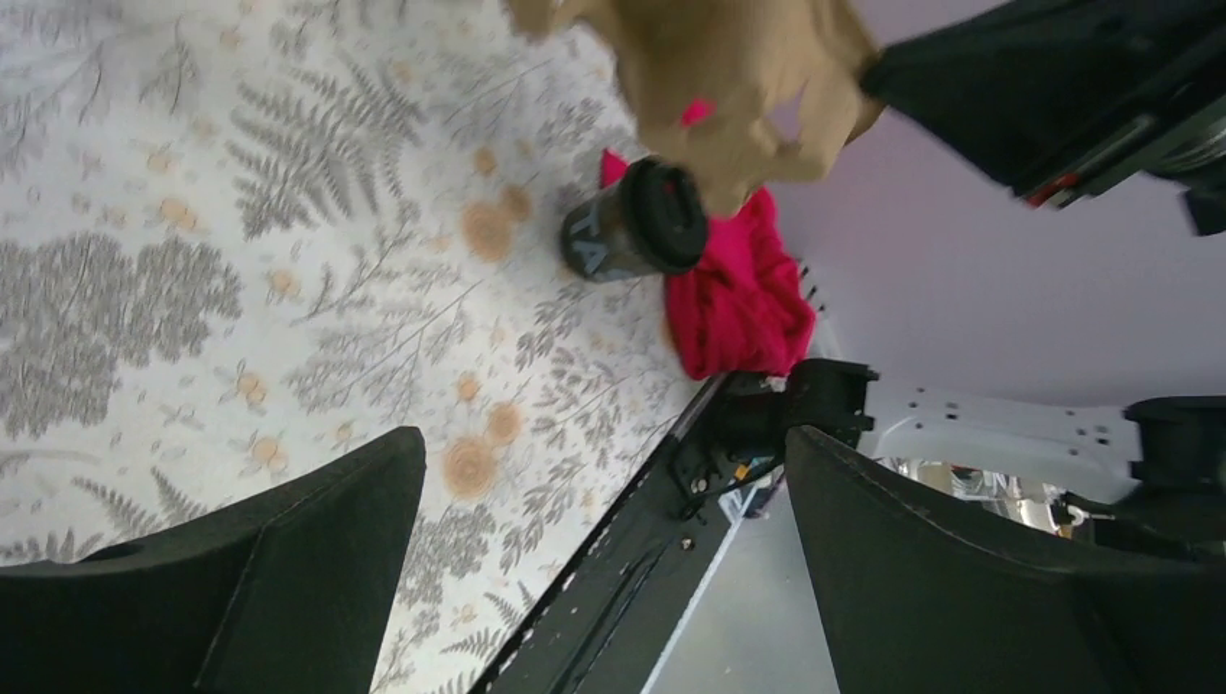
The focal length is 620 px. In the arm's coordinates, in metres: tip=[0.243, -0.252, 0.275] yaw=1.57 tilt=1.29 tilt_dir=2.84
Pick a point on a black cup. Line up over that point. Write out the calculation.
Black cup: at (636, 230)
Where the gripper would land: (255, 488)
Gap right in the image ≈ 0.190 m
Gap up in the image ≈ 0.185 m
Image right, in the arm's axes = (cos(yaw), sin(yaw)) = (cos(1.57), sin(1.57)) = (0.001, 1.000)
Image up, in the arm's axes = (-sin(yaw), cos(yaw)) = (-1.000, 0.001)
Move = gap right × image right + gap up × image up = 0.190 × (0.001, 1.000) + 0.185 × (-1.000, 0.001) = (-0.185, 0.190) m
Target = tip + move = (0.243, -0.252) + (-0.185, 0.190) = (0.058, -0.062) m
Distance to move = √((-0.185)² + 0.190²) = 0.265 m
Lined up before the move (within 0.02 m)? 0.265 ≥ 0.02, so no
